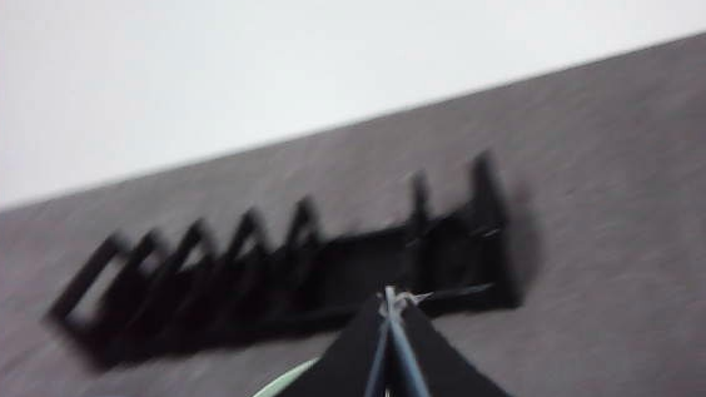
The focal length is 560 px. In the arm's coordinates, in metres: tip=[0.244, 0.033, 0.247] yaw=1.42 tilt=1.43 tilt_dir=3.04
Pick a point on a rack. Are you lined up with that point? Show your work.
Rack: at (299, 268)
Spot straight below the gripper: below the image
Offset right in the image ~ -0.145 m
Offset up in the image ~ 0.310 m
Image right, in the arm's axes = (cos(yaw), sin(yaw)) = (cos(1.42), sin(1.42)) = (0.150, 0.989)
Image up, in the arm's axes = (-sin(yaw), cos(yaw)) = (-0.989, 0.150)
Move = offset right * image right + offset up * image up = -0.145 * (0.150, 0.989) + 0.310 * (-0.989, 0.150) = (-0.328, -0.097) m
Target = tip + move = (0.244, 0.033) + (-0.328, -0.097) = (-0.084, -0.064) m
Distance to move = sqrt((-0.328)**2 + (-0.097)**2) = 0.342 m
Lined up (within 0.02 m)? 0.342 >= 0.02, so no
